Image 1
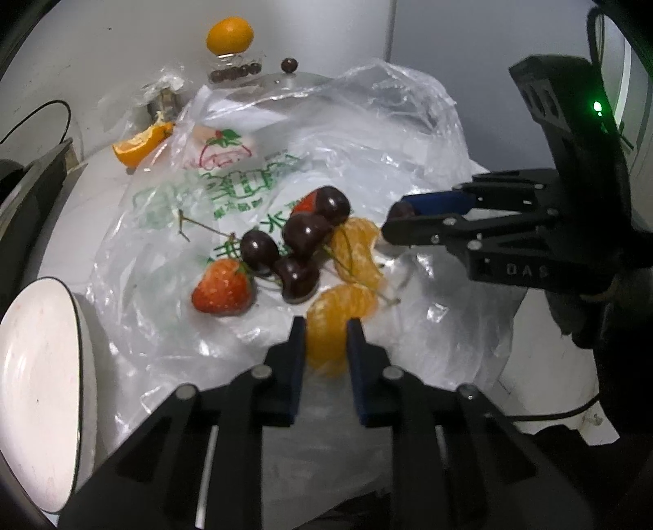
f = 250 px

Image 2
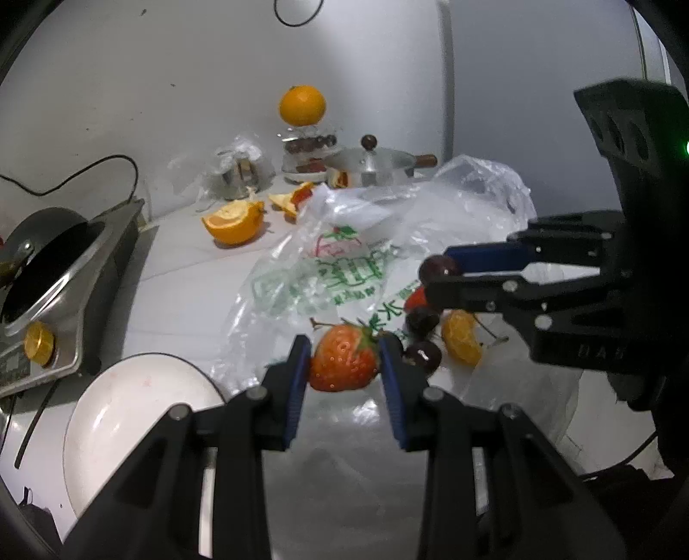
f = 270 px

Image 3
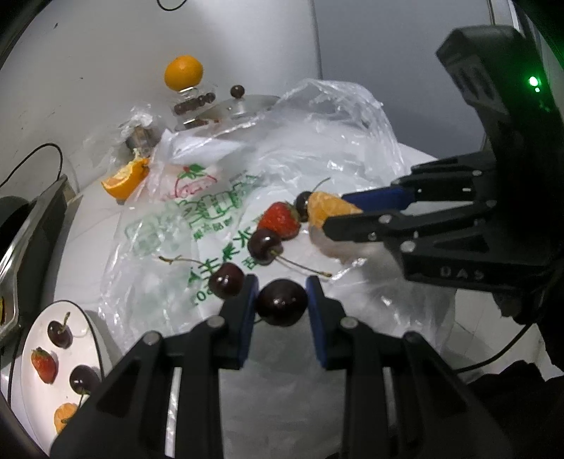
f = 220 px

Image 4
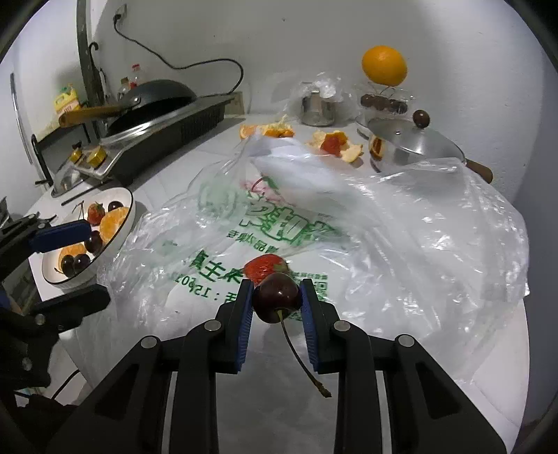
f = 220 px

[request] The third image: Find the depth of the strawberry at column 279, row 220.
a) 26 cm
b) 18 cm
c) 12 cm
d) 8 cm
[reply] b)
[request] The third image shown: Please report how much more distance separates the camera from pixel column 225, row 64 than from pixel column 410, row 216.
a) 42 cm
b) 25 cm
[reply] a)
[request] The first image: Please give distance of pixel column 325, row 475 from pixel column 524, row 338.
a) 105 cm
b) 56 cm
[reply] a)
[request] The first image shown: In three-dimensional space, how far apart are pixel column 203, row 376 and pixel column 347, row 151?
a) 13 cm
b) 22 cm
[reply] b)
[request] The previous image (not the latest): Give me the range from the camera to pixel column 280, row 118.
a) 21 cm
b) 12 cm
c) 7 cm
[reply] a)
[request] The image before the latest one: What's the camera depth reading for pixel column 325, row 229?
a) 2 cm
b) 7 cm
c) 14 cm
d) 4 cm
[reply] c)
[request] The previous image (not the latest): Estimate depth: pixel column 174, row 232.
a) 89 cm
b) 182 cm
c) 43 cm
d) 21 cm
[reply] d)
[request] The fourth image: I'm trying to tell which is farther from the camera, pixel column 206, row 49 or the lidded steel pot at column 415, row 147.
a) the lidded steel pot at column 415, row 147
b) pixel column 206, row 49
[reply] b)
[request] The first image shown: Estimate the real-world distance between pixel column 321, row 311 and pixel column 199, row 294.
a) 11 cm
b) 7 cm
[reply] b)
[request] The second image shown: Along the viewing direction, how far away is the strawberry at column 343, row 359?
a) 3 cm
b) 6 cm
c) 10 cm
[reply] c)
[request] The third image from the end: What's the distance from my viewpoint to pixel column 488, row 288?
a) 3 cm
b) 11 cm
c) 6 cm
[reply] b)
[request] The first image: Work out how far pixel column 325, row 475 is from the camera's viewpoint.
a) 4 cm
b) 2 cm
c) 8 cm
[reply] c)
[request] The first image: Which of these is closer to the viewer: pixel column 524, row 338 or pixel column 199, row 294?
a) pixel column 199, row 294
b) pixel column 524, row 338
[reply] a)
